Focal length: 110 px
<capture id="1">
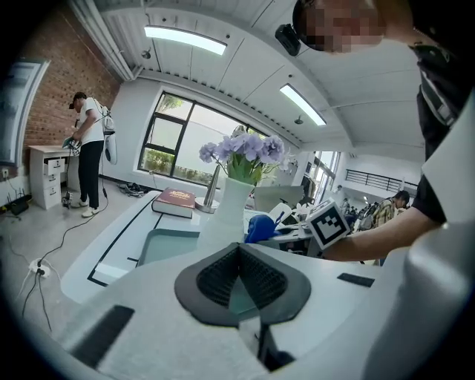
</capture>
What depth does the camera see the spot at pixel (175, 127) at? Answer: About 240.6 cm
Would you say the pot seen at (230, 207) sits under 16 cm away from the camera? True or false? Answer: False
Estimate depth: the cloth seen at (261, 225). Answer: About 23.4 cm
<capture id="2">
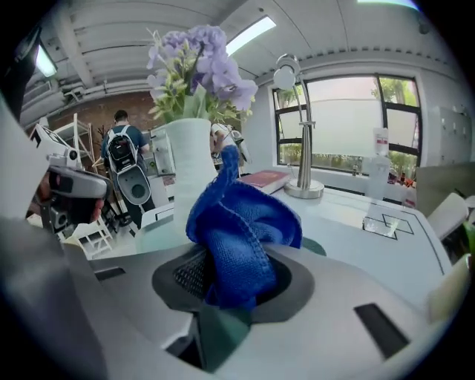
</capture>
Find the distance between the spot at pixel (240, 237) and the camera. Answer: About 8.1 cm
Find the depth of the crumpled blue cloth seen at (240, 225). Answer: About 8.3 cm
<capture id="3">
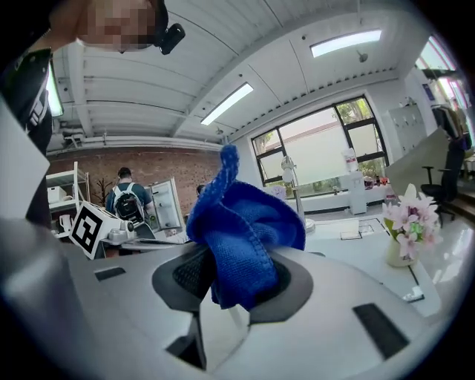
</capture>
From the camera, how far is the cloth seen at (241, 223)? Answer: About 7.8 cm
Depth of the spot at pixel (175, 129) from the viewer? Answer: About 227.5 cm
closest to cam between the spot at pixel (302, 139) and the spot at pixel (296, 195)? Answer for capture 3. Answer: The spot at pixel (296, 195)
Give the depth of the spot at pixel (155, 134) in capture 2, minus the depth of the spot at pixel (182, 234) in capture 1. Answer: 113.6 cm
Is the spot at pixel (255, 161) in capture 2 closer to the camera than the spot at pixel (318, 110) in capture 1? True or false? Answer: False
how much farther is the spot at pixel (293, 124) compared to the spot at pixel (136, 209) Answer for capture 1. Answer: About 241.2 cm
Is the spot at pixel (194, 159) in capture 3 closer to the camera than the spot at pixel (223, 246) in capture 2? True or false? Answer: False
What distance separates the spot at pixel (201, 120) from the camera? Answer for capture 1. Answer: About 260.6 cm
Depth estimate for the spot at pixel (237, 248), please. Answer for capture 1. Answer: About 9.9 cm
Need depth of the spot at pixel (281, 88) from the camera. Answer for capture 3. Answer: About 176.8 cm
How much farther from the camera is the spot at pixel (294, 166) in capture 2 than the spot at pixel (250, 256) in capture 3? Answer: 252.0 cm
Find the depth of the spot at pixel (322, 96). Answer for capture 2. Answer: About 167.3 cm
